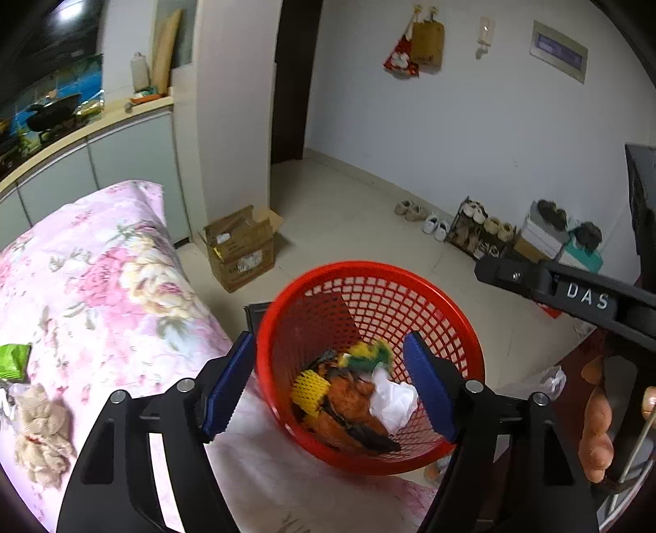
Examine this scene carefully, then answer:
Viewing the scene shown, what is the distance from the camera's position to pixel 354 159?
1.981 m

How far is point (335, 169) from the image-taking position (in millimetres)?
2124

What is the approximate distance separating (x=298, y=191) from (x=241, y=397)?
5.690 feet

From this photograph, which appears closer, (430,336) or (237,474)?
(237,474)

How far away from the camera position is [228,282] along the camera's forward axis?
99.4 centimetres

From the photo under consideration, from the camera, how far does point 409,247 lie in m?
1.424

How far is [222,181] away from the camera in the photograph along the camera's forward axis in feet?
2.877

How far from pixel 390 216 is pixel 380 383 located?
1519mm

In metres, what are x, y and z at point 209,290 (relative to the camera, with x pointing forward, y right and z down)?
(1.018, -0.516, 0.078)

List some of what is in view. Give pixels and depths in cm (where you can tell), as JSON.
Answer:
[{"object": "red mesh basket", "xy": [463, 328]}, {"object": "green wrapper", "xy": [14, 361]}, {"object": "cardboard box", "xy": [242, 250], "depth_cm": 95.7}, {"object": "pink floral bed", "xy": [103, 287]}, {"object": "crumpled beige tissue", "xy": [41, 427]}]

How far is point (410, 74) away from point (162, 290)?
71.69 inches

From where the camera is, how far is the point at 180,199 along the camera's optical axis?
1.024 metres

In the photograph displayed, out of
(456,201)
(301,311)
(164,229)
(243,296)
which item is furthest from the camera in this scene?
(456,201)

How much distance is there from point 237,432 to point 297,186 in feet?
6.005

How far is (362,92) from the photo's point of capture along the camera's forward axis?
156.7cm

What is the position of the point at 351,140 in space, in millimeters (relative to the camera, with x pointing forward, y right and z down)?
(1890, 199, -1091)

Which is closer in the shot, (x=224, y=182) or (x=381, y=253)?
(x=224, y=182)

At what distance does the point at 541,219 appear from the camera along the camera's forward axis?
107.9 cm
